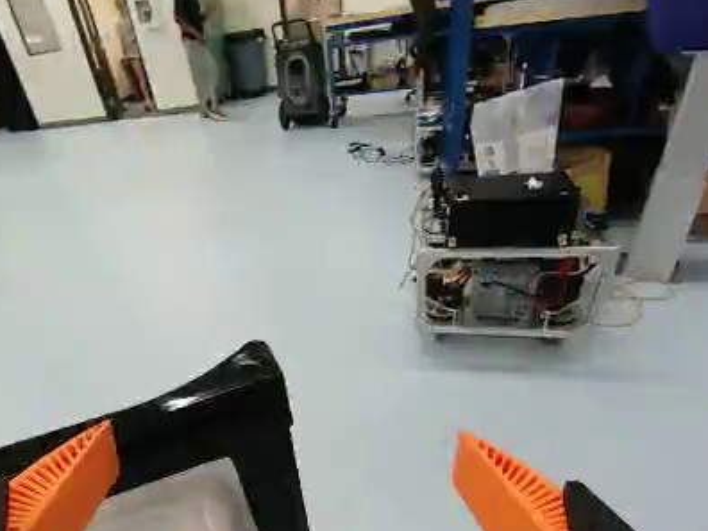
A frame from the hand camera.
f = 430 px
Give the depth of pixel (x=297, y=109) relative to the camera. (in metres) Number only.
4.907
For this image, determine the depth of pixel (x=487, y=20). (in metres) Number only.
2.022
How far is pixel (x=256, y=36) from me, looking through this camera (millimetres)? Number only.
6849
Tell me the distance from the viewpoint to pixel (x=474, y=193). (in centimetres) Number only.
128.2
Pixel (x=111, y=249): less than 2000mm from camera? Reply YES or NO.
NO
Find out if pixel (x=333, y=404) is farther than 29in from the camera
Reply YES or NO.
YES
